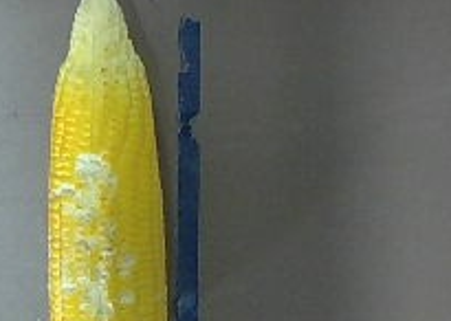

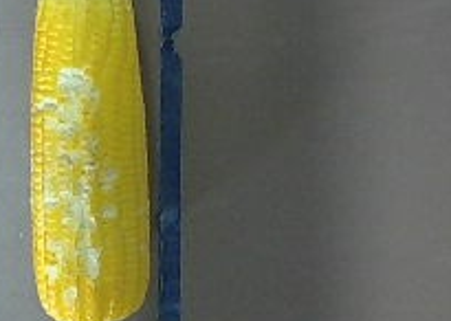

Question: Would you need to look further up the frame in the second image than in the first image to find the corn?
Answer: Yes.

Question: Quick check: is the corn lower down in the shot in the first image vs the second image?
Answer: Yes.

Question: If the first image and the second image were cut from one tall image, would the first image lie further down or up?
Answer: Up.

